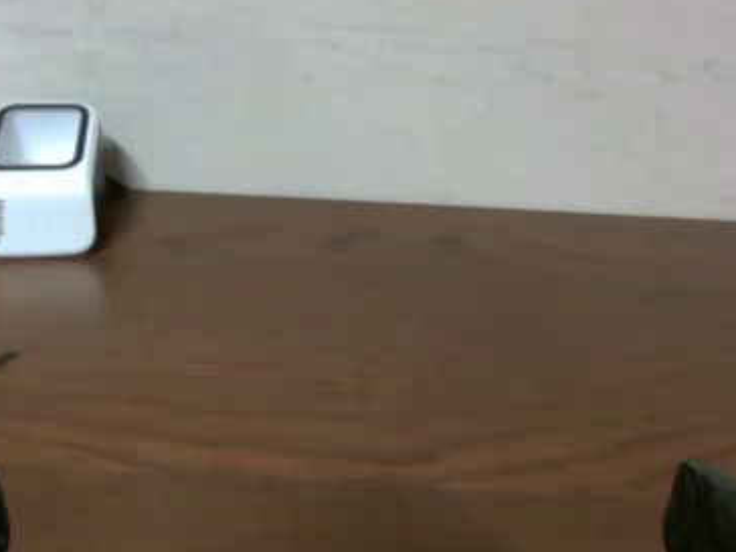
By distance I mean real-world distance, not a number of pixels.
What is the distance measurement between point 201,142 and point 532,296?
30.9cm

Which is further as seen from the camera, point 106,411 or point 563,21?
point 563,21

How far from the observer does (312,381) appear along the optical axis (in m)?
0.381

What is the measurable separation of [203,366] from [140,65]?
0.951 ft

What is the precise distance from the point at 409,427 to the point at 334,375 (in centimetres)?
5.9

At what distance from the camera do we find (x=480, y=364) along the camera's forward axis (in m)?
0.409

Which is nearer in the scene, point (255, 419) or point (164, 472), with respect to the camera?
point (164, 472)

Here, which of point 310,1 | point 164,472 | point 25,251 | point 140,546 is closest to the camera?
point 140,546

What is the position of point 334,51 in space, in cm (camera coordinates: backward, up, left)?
(-53.4, 18.2, 2.8)

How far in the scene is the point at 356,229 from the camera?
1.834 ft

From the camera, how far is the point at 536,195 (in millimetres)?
601

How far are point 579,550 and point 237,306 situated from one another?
25.6 cm

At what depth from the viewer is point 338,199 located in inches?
23.62

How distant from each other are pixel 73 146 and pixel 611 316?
41.5 centimetres

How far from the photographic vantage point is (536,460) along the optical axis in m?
0.342

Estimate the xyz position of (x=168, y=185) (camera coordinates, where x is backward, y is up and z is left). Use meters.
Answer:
(-0.589, 0.083, 0.182)

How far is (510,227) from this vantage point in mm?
585

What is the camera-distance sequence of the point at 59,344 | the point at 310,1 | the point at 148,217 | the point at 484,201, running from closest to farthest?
the point at 59,344
the point at 310,1
the point at 148,217
the point at 484,201

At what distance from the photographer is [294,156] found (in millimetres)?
578

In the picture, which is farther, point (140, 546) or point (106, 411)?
point (106, 411)

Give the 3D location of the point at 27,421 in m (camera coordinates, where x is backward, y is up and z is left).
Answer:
(-0.333, -0.077, 0.180)

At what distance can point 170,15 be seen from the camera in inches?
20.34

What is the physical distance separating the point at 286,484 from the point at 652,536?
0.171 meters
